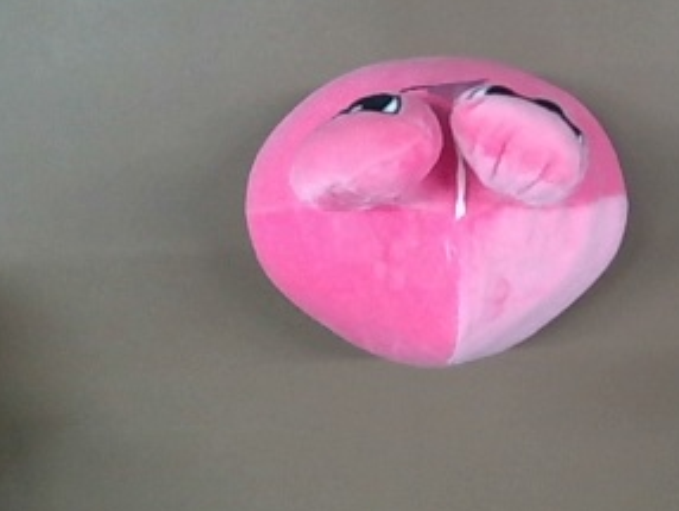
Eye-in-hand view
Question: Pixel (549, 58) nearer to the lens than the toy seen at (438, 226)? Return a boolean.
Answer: False

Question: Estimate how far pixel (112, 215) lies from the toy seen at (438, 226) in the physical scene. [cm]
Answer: Approximately 24.2 cm.

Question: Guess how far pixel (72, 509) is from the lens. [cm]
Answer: About 59.2 cm from the camera.

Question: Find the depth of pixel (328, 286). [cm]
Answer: The depth is 42.3 cm.

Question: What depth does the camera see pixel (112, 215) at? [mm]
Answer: Roughly 549 mm.

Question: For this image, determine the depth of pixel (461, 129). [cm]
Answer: Its depth is about 33.9 cm.

